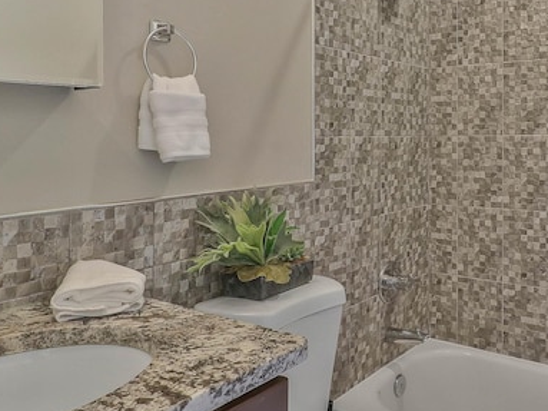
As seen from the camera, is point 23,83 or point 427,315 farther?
point 427,315

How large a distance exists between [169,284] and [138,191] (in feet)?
0.77

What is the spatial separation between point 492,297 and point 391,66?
100cm

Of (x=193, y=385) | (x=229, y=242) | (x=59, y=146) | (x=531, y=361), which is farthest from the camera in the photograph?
(x=531, y=361)

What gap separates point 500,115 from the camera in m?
2.33

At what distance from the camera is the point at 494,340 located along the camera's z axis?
2.41 meters

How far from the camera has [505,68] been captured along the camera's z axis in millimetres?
2303

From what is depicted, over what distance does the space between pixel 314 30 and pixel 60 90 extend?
931 mm

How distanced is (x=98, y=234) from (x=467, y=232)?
1697mm

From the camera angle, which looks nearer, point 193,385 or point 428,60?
point 193,385

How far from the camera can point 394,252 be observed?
2.30 metres

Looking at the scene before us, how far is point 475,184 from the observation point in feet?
7.90

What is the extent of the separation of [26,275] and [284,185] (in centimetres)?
83

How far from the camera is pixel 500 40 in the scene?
2309mm

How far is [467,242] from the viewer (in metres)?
2.45

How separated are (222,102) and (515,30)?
53.3 inches

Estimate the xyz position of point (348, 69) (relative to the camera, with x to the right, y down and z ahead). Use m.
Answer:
(0.25, -0.46, 1.98)

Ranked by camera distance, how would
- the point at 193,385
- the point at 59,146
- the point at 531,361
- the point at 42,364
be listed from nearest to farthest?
1. the point at 193,385
2. the point at 42,364
3. the point at 59,146
4. the point at 531,361

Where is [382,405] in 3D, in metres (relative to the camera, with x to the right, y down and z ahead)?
(0.34, 0.63, 1.92)

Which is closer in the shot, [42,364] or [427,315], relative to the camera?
[42,364]

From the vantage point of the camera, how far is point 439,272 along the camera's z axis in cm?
253

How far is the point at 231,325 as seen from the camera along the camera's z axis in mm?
996

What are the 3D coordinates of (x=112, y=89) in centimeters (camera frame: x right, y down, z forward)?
(-35, -25, 122)
